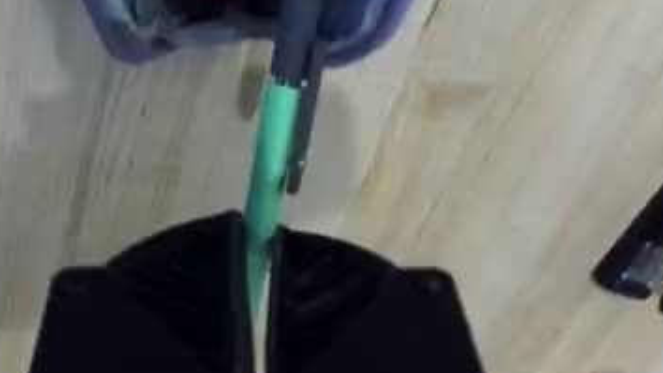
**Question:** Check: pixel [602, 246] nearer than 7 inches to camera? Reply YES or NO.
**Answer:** NO

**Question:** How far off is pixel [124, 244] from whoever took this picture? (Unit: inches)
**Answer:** 12.8 inches

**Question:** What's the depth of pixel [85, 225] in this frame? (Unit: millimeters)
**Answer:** 313 millimeters

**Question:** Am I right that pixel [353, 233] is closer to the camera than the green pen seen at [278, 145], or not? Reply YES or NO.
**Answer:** NO

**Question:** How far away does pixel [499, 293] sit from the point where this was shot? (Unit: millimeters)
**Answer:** 424 millimeters

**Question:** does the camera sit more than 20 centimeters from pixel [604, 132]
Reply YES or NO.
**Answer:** YES

